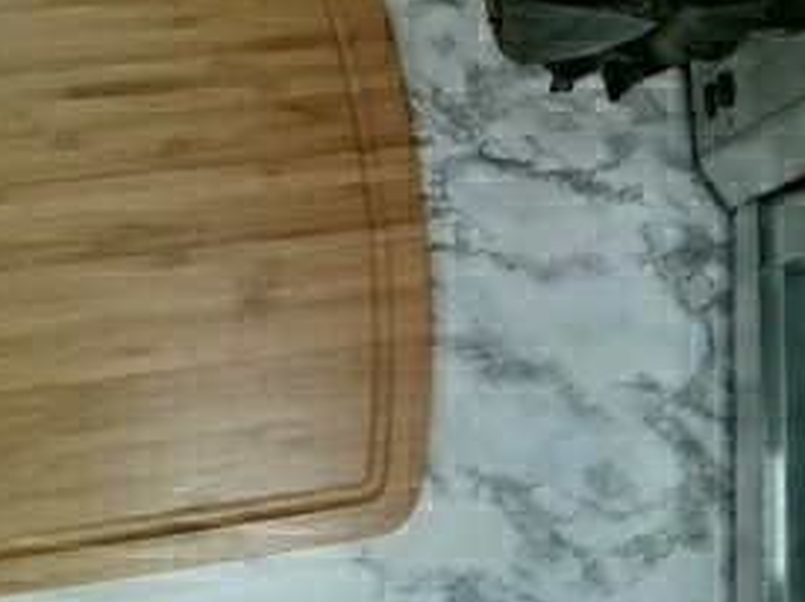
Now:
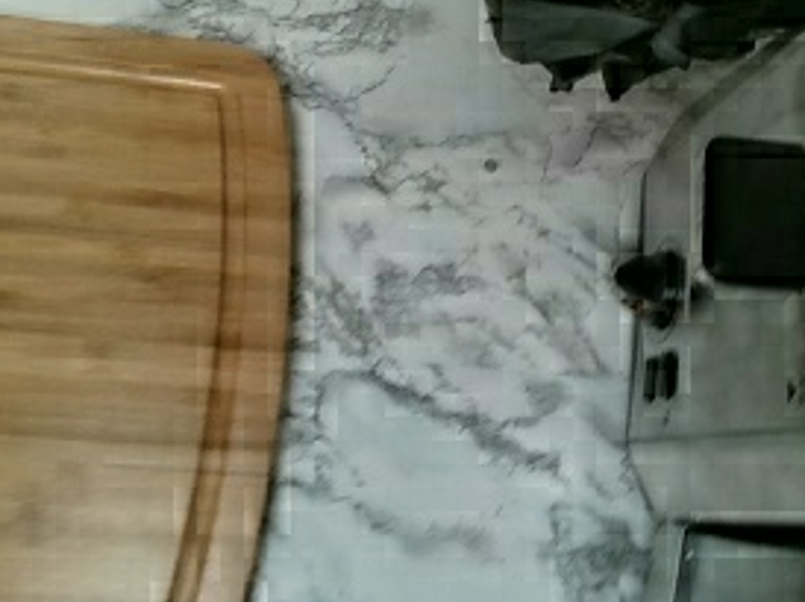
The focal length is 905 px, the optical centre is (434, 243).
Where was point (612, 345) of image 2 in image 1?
[667, 96]
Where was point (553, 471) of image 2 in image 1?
[639, 199]
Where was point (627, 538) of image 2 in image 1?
[706, 238]
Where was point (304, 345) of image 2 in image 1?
[421, 141]
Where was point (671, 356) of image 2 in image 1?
[726, 75]
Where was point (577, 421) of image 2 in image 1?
[650, 158]
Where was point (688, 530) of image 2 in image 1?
[760, 201]
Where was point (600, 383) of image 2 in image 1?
[663, 125]
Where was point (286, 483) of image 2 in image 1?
[434, 247]
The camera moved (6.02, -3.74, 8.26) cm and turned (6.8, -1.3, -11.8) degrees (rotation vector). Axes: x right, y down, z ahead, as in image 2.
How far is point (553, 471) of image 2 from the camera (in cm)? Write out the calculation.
Same point in image 1: (639, 199)
Lens distortion: small
Corrected for the turn = (639, 199) rotated by (-6.8, 1.3, 11.8) degrees = (655, 351)
Shift in y = 351 - 471 = -120 px
Pixels from centre = 351 - 243 = 108 px
Depth = (focal length × move down - pixels from centre × move ahead) / shift = (905 × (-3.74) - 108 × 8.26) / (-120) = (-3384.7 - 892.08) / (-120) = -4276.78 / (-120) = 35.6 cm
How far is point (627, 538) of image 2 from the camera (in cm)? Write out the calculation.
Same point in image 1: (706, 238)
Lens distortion: small
Corrected for the turn = (706, 238) rotated by (-6.8, 1.3, 11.8) degrees = (715, 405)
Shift in y = 405 - 538 = -133 px
Pixels from centre = 405 - 243 = 162 px
Depth = (focal length × move down - pixels from centre × move ahead) / shift = (905 × (-3.74) - 162 × 8.26) / (-133) = (-3384.7 - 1338.12) / (-133) = -4722.82 / (-133) = 35.5 cm
